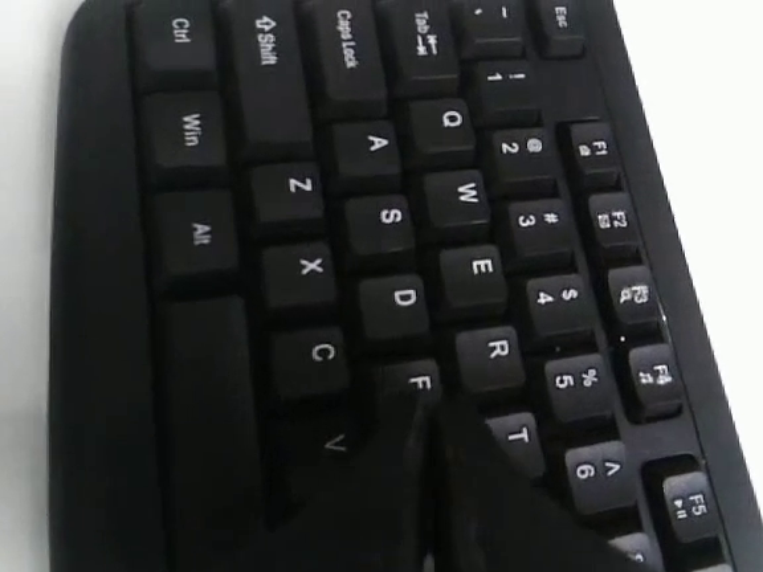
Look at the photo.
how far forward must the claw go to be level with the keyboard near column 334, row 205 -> Approximately 4.4 cm
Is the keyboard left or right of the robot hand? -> Left
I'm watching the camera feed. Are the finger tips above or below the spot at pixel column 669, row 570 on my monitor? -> Above
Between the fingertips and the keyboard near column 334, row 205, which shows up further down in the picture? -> The fingertips
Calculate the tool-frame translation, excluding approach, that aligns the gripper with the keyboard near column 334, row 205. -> 2.1 cm left / 4.0 cm up
